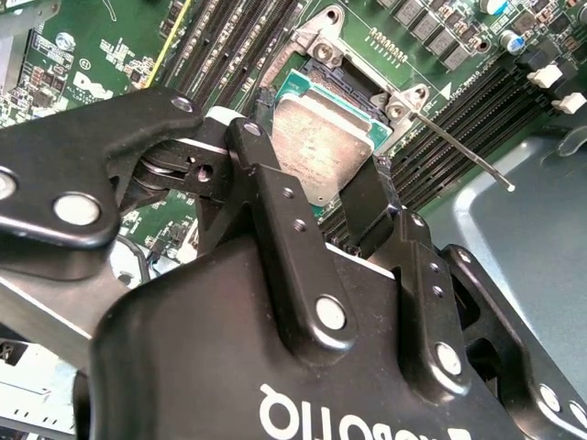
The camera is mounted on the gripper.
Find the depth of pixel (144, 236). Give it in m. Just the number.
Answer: 0.246
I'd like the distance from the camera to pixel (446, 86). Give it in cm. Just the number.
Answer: 17.3
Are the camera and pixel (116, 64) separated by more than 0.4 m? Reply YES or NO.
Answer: NO
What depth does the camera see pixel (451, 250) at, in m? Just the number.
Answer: 0.126
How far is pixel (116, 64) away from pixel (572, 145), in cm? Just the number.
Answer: 21.8
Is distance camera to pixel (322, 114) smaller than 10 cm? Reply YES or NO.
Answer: NO
